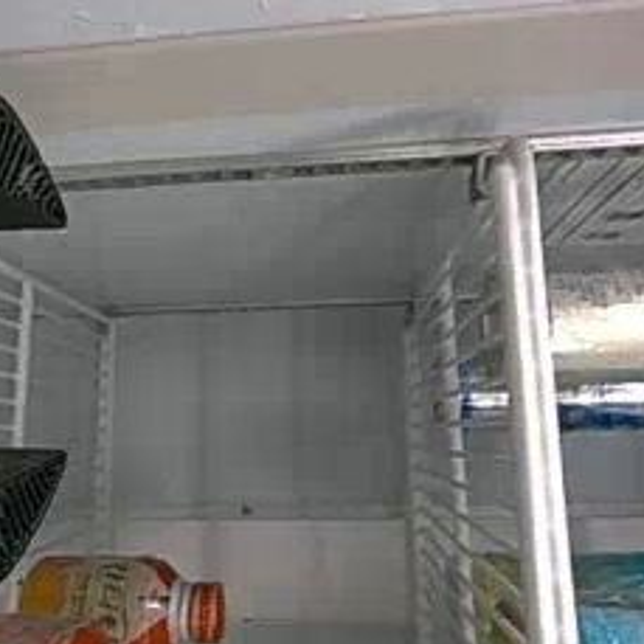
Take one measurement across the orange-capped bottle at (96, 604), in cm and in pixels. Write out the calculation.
Physical size ≈ 12.9 cm
Edge pixels: (21, 604), (223, 604)
Size in pixels = 223 - 21 = 202 px
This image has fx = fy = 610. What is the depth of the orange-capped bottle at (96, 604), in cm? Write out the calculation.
Depth = focal length · physical size / size in pixels = 610 · 12.9 / 202 = 39.0 cm
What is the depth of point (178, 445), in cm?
57.2
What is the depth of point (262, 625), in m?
0.527
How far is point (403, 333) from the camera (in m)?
0.548
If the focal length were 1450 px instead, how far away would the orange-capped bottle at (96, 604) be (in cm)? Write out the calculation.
Depth = focal length · physical size / size in pixels = 1450 · 12.9 / 202 = 92.6 cm
